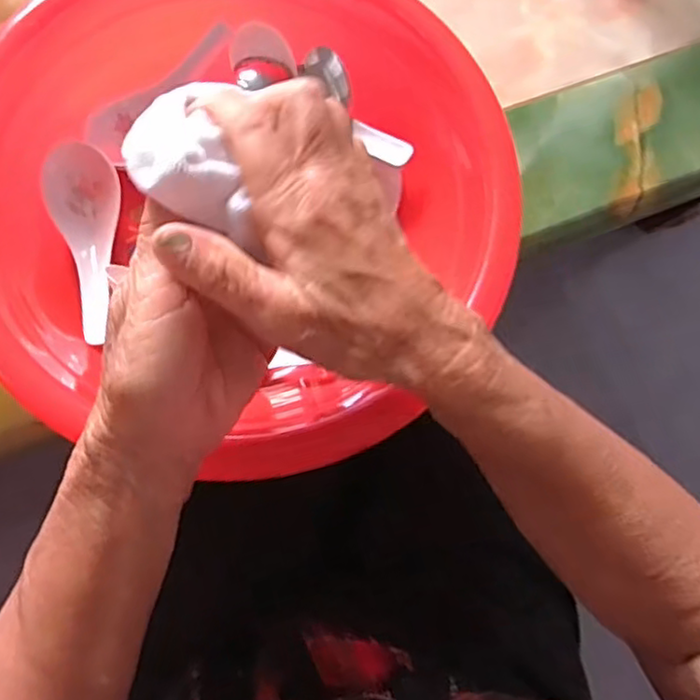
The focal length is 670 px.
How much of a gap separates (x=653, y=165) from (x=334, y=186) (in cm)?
32.4

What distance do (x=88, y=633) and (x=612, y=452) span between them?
21.8cm

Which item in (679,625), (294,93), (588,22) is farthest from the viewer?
(588,22)

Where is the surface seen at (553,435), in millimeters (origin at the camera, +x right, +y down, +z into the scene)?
(74, 29, 279)

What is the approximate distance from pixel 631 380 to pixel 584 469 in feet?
2.274

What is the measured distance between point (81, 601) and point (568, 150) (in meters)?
0.404

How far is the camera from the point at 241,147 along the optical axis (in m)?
0.241

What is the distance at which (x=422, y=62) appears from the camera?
0.381 metres

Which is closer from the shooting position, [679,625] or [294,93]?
[294,93]

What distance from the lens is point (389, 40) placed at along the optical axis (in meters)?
0.387

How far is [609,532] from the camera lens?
0.299 meters

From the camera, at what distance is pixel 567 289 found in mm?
907

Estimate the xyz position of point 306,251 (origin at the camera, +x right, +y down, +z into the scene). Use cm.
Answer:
(-1.7, -3.7, 24.0)

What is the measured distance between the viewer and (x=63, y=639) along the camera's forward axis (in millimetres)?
265

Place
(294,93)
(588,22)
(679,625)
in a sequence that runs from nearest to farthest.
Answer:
(294,93), (679,625), (588,22)

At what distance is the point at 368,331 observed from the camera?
0.248m

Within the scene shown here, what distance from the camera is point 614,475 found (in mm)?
297

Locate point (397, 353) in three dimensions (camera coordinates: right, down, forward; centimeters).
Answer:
(1.5, -0.1, 25.4)

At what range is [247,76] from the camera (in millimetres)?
411

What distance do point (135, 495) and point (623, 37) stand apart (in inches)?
18.37

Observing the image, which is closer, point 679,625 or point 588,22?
point 679,625
